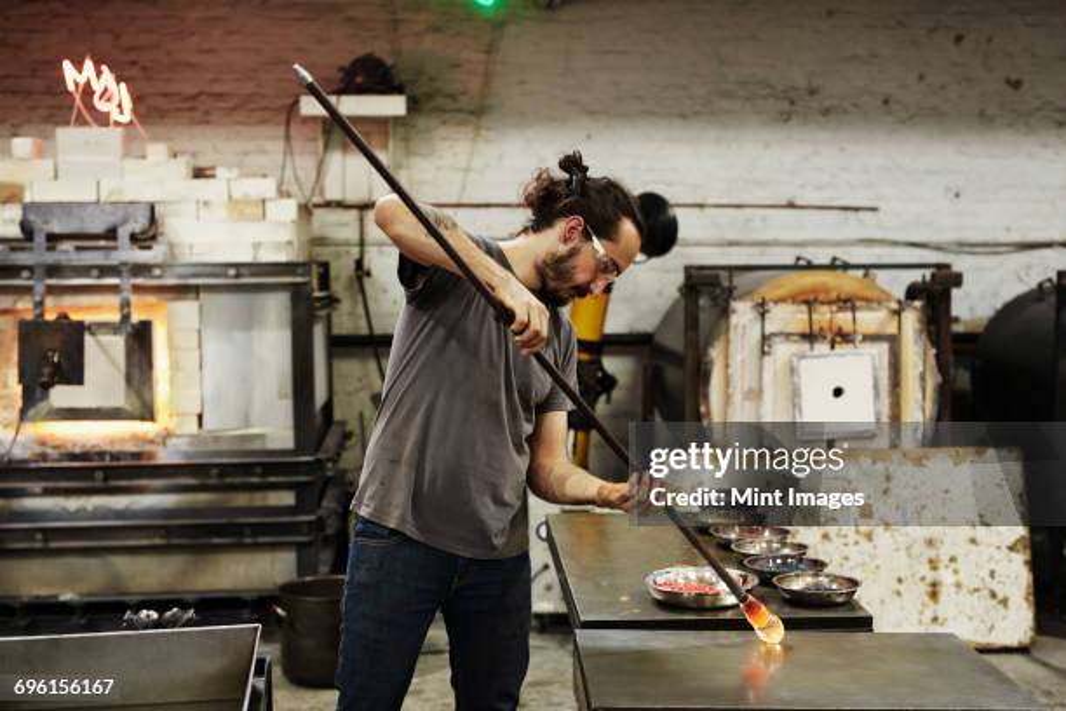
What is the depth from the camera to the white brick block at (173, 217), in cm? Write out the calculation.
Edge pixels: (157, 217), (197, 217)
Real size parallel to the image plane: about 18.5 cm
Apparent size = 197 - 157 = 40 px
Focal length: about 1130 px
Distance = focal length * real size / apparent size = 1130 * 18.5 / 40 = 522.6 cm
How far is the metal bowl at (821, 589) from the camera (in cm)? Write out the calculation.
Edge pixels: (773, 584), (860, 584)
Real size parallel to the image plane: about 21.5 cm
Apparent size = 860 - 773 = 87 px
Distance = focal length * real size / apparent size = 1130 * 21.5 / 87 = 279.3 cm
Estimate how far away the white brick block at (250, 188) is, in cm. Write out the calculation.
Edge pixels: (229, 187), (277, 188)
Real size parallel to the image plane: about 22.1 cm
Apparent size = sqrt((277 - 229)^2 + (188 - 187)^2) = 48 px
Distance = focal length * real size / apparent size = 1130 * 22.1 / 48 = 520.3 cm
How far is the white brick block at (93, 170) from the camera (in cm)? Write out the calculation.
Edge pixels: (55, 168), (122, 168)
Real size parallel to the image plane: about 30.8 cm
Apparent size = 122 - 55 = 67 px
Distance = focal length * real size / apparent size = 1130 * 30.8 / 67 = 519.5 cm
